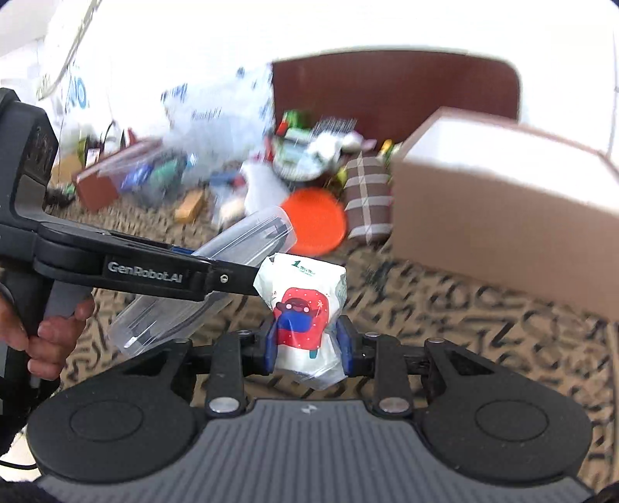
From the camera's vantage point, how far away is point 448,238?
0.25 metres

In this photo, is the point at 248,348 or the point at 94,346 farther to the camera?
the point at 94,346

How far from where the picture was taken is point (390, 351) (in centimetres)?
8.5

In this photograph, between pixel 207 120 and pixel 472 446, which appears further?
pixel 207 120

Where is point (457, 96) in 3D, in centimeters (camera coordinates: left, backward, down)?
(-23.6, -37.1, -25.6)

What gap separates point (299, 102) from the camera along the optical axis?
538 mm

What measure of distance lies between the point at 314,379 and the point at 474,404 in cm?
7.9

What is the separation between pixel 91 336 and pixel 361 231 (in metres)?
0.35

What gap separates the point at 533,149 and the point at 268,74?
53.5 centimetres

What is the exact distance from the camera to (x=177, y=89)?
0.69 meters

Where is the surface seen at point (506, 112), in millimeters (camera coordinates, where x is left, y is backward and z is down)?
(-308, -338, -225)

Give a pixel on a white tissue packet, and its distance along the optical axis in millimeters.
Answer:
[305, 309], 131 millimeters

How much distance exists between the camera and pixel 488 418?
4.6cm

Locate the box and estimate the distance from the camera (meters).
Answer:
(503, 216), 0.204 meters

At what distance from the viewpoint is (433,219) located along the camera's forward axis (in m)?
0.25

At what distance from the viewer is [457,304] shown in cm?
25.1

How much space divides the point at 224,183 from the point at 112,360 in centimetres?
41.5

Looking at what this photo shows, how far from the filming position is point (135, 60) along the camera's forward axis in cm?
73.7

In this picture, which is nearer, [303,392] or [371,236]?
[303,392]
